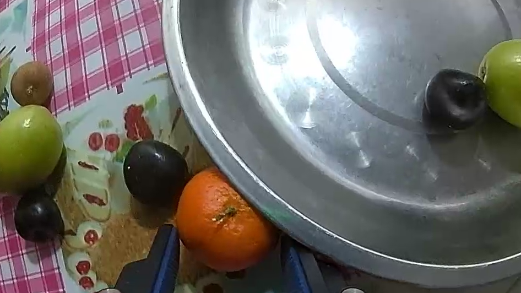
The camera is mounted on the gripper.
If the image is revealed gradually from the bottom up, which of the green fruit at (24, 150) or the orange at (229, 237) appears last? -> the green fruit
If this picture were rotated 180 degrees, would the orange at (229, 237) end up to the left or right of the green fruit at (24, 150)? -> left
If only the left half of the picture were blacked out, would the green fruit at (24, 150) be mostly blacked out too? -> yes
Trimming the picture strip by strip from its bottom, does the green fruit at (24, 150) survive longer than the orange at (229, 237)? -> yes
